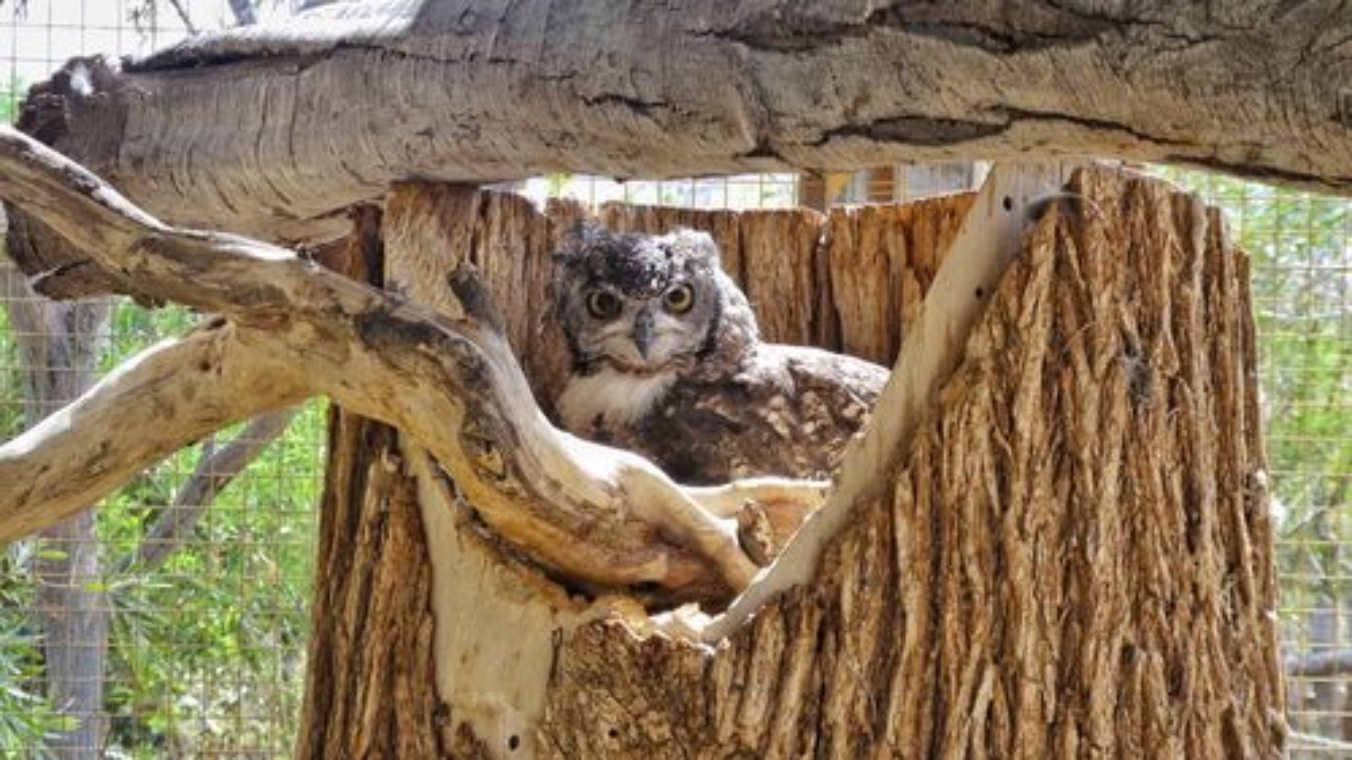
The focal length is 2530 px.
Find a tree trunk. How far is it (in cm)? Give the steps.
Location: (934, 569)
Edges: (317, 618), (1258, 463)
Span in the image = sqrt((1258 - 317)^2 + (618 - 463)^2) = 954 px
Actual span: about 73.0 cm
Depth = focal length * actual span / span in the image = 2530 * 73.0 / 954 = 193.6 cm
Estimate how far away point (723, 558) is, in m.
1.995
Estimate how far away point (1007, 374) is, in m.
1.925
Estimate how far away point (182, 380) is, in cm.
199.7
